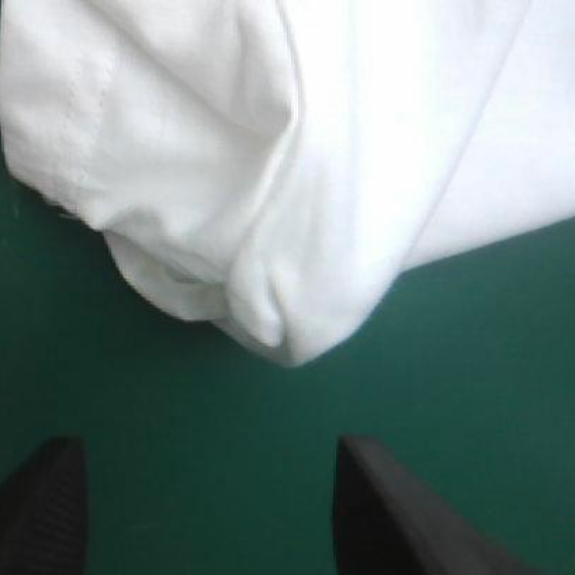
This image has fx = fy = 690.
Follow the gripper's pointing line: does it get within 40 mm of the creased white T-shirt @ column 450, row 108? True or false? false
How much more must the gripper move forward for its fingers to be level with the creased white T-shirt @ column 450, row 108? 62 mm
